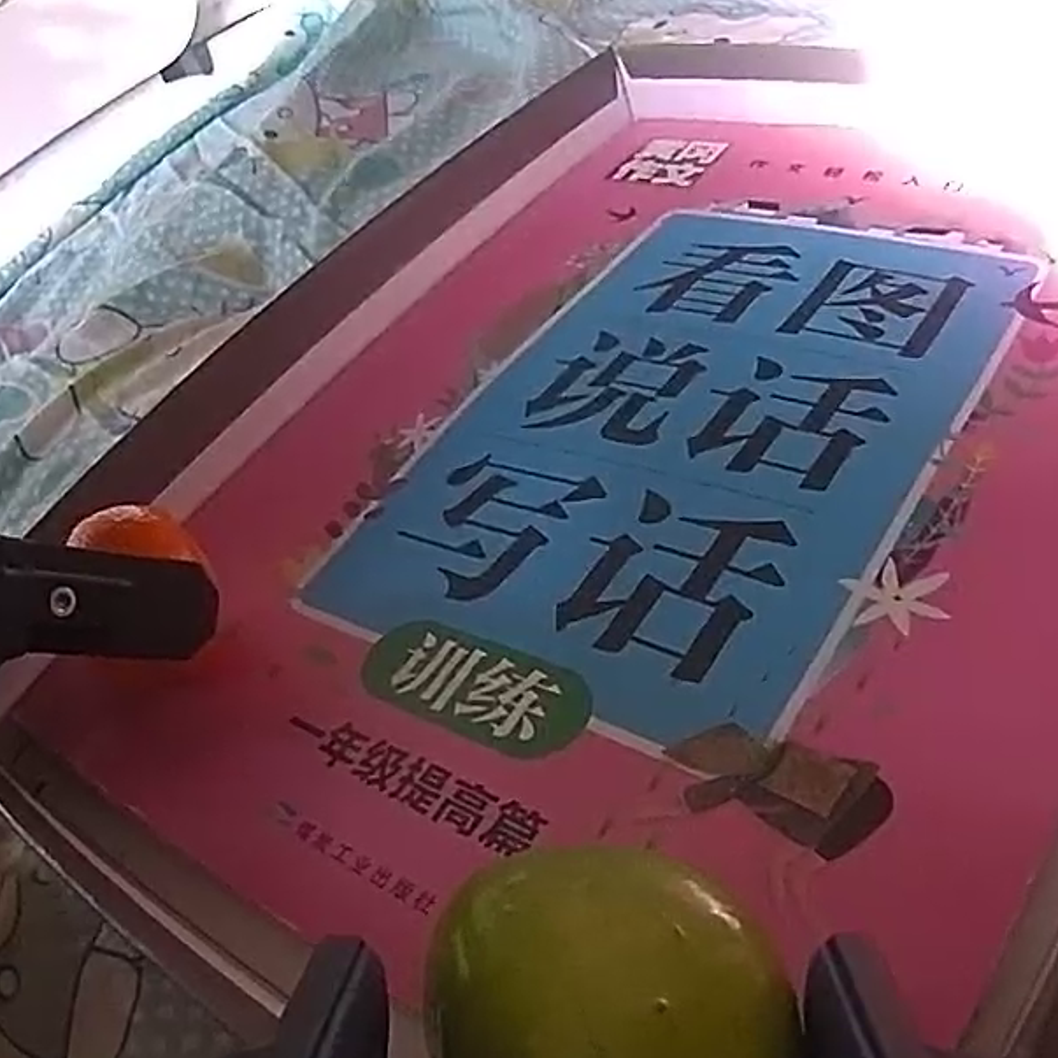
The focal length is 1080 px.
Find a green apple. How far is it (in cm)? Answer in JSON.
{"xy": [616, 1036], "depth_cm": 9.4}
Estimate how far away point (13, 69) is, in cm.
92.0
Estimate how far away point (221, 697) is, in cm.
21.2
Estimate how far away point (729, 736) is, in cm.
17.5
